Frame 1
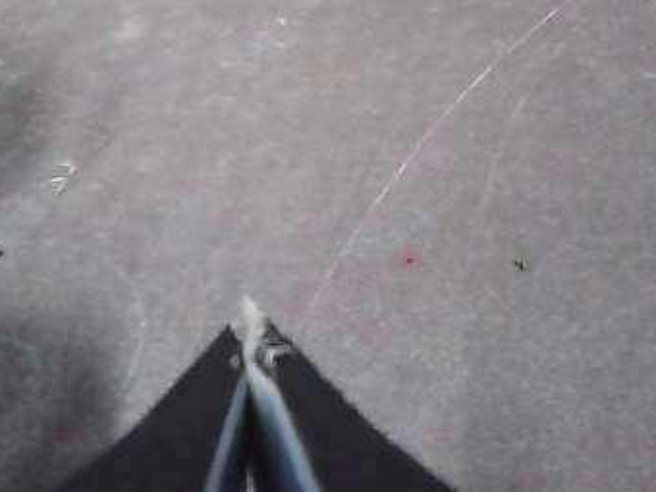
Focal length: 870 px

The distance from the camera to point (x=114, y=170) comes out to 14.7 in.
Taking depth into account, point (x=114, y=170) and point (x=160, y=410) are 11.3 in apart.
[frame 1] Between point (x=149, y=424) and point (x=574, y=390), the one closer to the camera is point (x=149, y=424).
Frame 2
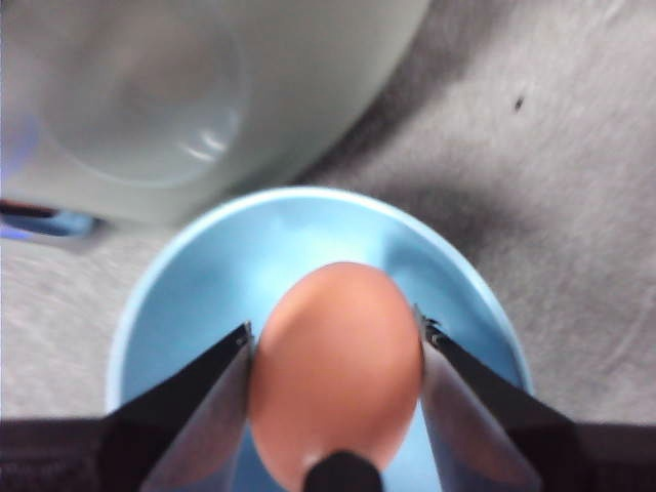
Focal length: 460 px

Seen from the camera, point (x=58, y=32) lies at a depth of 3.1 in.
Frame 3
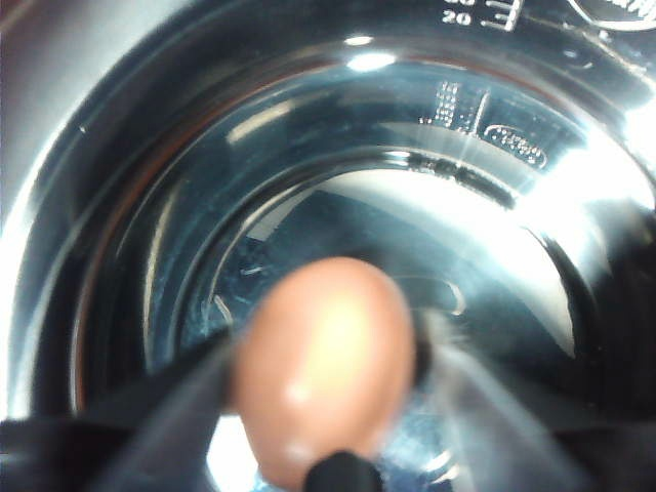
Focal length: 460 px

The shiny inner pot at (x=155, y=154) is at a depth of 5.4 in.
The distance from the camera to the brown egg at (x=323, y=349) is 4.1 in.
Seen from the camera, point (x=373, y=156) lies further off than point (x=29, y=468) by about 4.0 in.
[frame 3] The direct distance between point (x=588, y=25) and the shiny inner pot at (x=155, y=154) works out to 4.6 in.
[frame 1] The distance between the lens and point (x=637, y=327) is 11.2 in.
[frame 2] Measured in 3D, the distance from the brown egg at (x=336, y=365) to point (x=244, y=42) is 2.8 in.
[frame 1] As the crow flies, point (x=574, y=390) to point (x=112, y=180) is 8.1 in.
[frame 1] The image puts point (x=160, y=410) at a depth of 3.9 in.
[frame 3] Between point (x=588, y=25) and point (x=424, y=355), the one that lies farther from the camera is point (x=424, y=355).
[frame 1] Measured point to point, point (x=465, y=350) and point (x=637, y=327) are 2.1 in apart.
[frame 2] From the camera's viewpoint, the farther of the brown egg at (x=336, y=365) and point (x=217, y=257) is point (x=217, y=257).
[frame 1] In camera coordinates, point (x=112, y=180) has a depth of 14.5 in.
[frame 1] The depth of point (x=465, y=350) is 11.1 in.
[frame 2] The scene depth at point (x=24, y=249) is 9.2 in.
